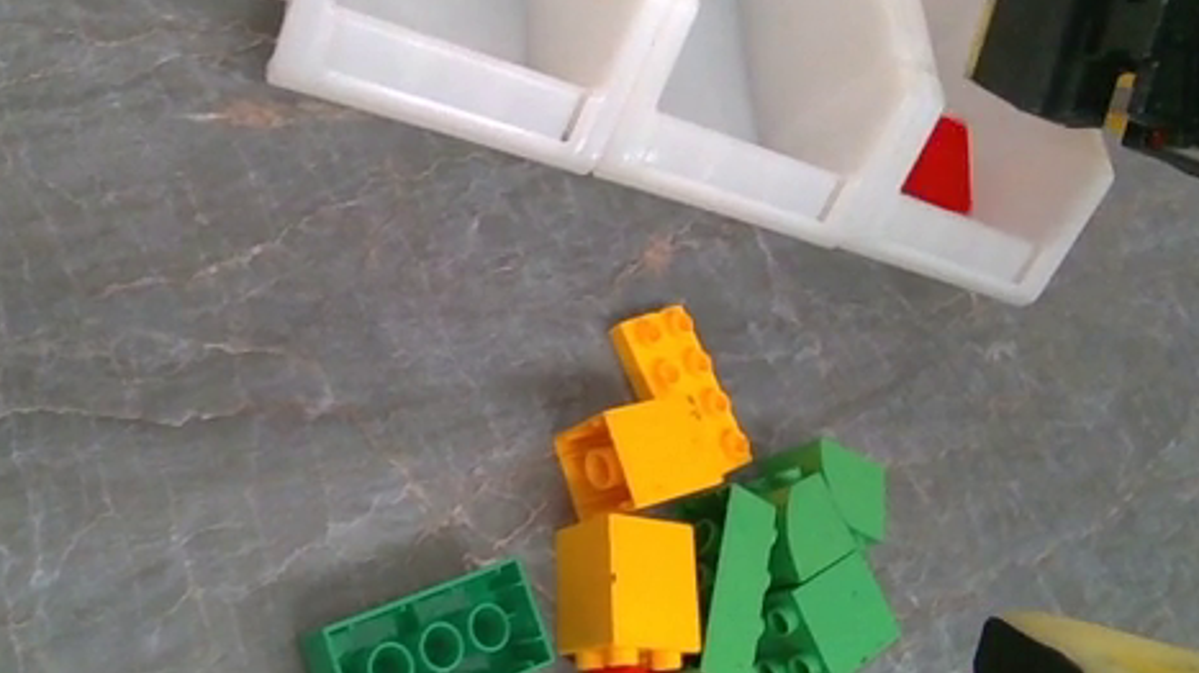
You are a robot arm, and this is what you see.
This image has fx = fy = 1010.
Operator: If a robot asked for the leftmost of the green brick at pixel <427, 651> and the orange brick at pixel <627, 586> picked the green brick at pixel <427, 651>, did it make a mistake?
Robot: no
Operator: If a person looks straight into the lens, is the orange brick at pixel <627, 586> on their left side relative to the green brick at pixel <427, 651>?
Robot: yes
